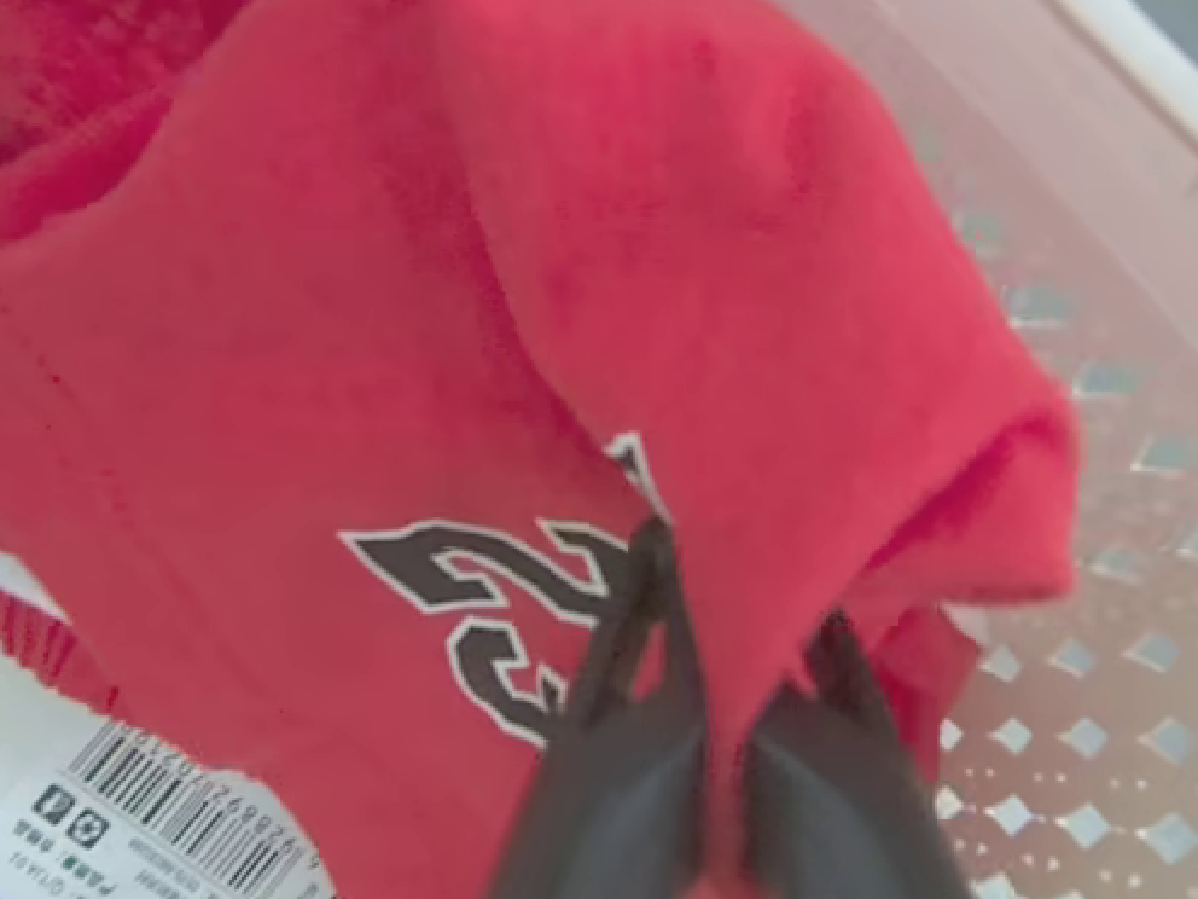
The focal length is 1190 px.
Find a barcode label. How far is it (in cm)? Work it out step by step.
Location: (213, 820)
Edge pixels: (95, 740), (287, 873)
Apparent span = √((287 − 95)² + (873 − 740)²) = 234 px
Actual span ≈ 3.8 cm
Depth = focal length × actual span ÷ apparent span = 1190 × 3.8 ÷ 234 = 19.3 cm
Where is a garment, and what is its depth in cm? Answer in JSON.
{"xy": [351, 373], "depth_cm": 11.6}
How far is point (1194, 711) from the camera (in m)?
0.137
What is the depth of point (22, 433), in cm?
12.4
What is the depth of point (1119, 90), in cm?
11.2
